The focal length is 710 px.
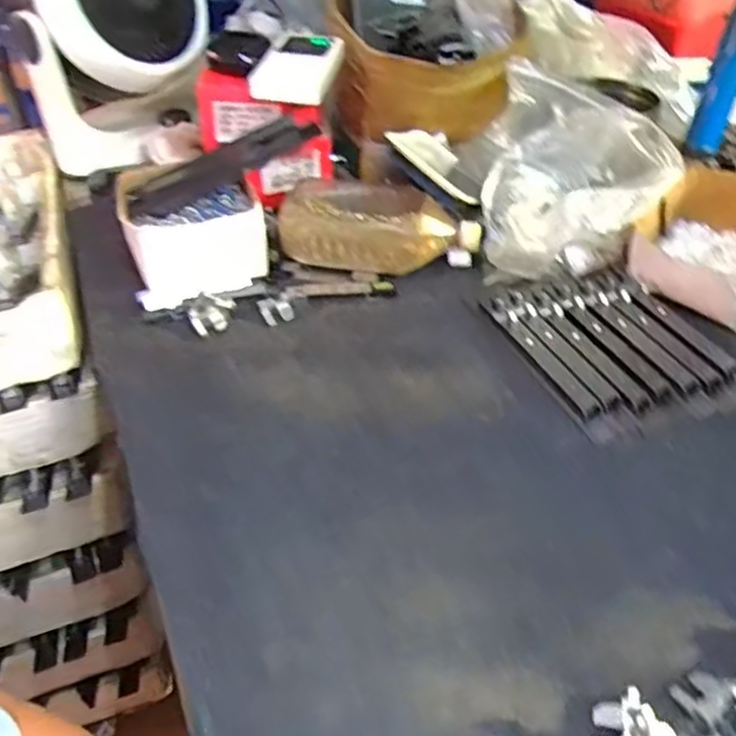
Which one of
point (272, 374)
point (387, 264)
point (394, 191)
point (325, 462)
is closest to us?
point (325, 462)

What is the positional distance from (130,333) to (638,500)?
47.4 cm

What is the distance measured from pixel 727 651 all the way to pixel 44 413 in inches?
25.25

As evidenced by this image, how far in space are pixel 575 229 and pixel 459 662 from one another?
374 mm

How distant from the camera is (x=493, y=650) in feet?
1.45

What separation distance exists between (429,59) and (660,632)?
0.64 metres

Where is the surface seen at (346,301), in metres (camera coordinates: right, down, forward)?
(-0.021, -0.068, 0.721)

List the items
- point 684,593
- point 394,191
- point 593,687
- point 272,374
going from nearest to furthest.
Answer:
1. point 593,687
2. point 684,593
3. point 272,374
4. point 394,191

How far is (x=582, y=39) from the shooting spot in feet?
3.36

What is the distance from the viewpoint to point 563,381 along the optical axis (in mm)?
609

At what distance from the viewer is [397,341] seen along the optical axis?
2.188 feet

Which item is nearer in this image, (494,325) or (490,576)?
(490,576)

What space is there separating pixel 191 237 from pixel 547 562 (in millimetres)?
463

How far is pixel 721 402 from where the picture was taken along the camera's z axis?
0.59 meters

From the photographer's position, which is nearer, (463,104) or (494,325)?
(494,325)

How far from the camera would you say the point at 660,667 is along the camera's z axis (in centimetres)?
42.8

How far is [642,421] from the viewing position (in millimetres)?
581

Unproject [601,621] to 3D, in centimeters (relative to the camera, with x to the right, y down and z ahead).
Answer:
(14.8, 16.0, 45.2)

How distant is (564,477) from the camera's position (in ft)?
1.76

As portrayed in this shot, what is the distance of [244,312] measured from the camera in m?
0.70

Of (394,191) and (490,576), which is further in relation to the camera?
(394,191)

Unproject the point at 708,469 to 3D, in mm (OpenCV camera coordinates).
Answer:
(264, 79, 543)

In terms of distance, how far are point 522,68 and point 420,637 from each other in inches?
24.47
